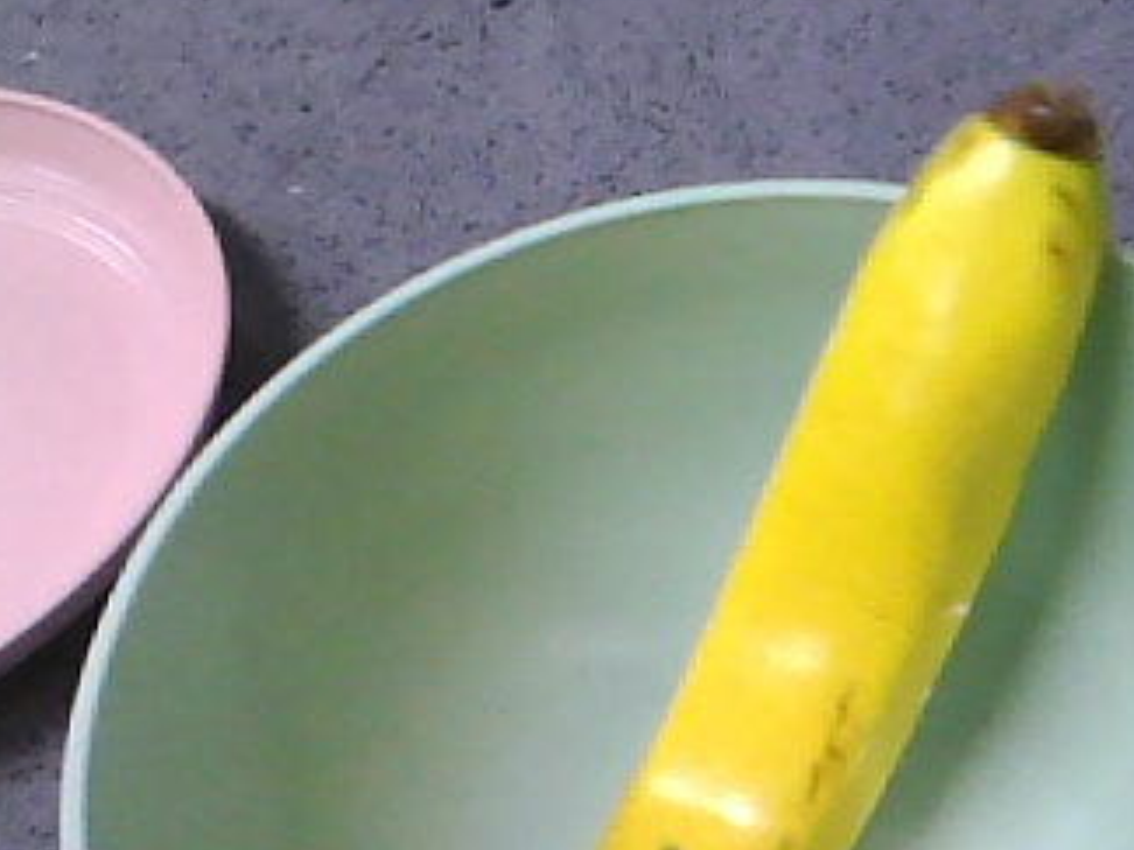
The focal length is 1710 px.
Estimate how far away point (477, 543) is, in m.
0.313
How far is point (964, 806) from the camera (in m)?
0.313
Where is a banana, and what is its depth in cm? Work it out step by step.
Location: (943, 365)
Edges: (706, 630), (907, 729)
Apparent size = sqrt((907 - 706)^2 + (729 - 630)^2) = 224 px
Real size: about 3.7 cm
Distance = focal length * real size / apparent size = 1710 * 3.7 / 224 = 28.2 cm
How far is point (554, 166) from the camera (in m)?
0.445
